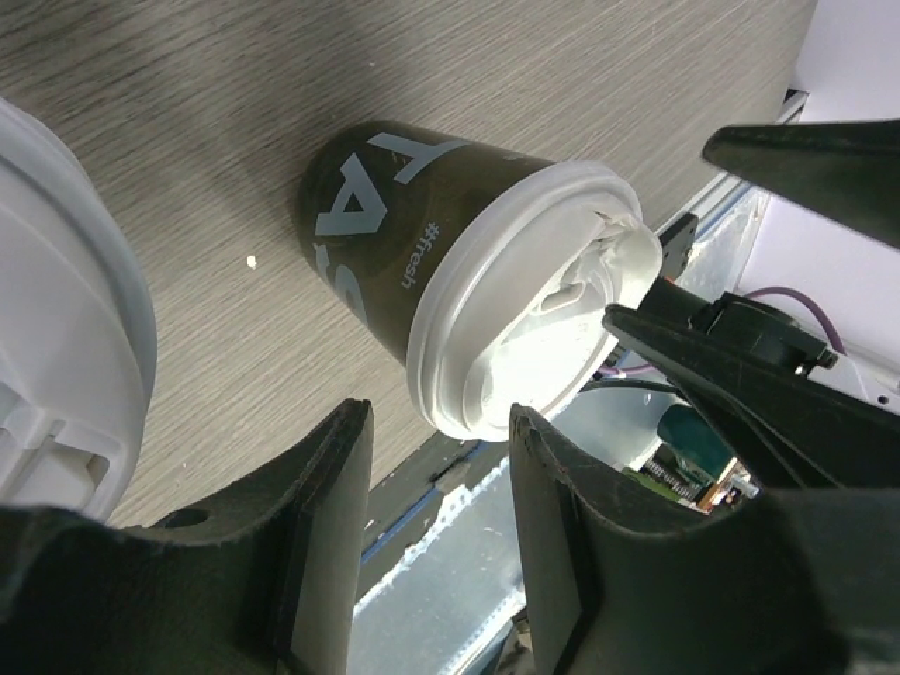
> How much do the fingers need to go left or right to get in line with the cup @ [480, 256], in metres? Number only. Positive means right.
0.010
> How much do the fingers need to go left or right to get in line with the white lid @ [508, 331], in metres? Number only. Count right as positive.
0.017
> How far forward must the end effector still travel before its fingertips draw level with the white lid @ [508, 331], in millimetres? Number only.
6
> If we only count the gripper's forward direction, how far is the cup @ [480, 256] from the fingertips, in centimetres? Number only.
1.6
